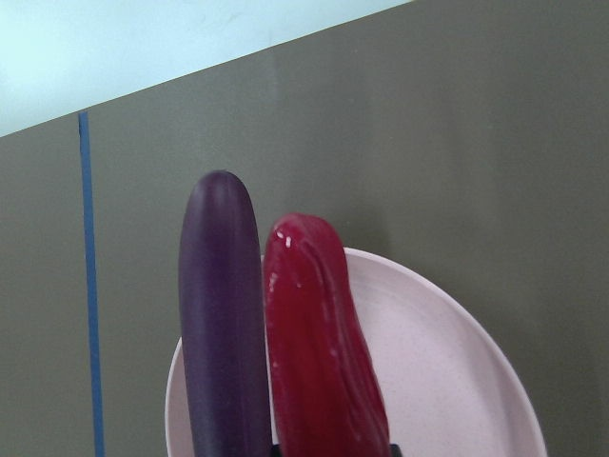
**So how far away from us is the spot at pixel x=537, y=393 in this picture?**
21.6 centimetres

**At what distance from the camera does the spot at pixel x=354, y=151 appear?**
26.1 centimetres

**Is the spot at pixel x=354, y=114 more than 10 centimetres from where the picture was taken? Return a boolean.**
true

